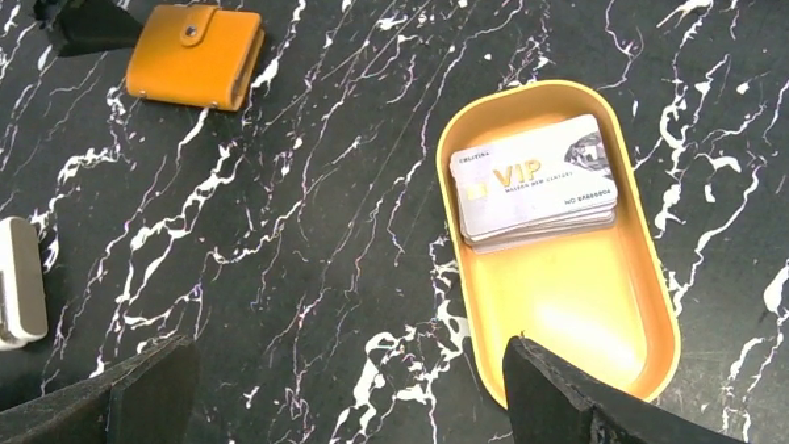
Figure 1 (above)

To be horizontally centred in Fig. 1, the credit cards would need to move left.
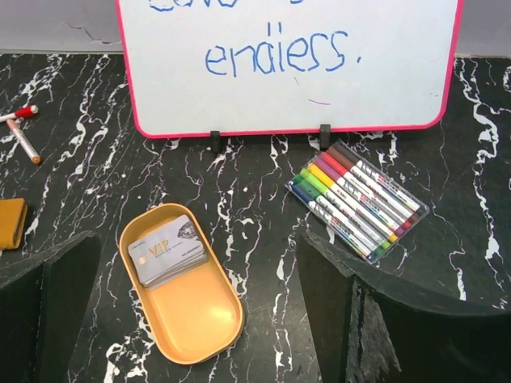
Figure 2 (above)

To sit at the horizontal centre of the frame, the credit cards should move right.
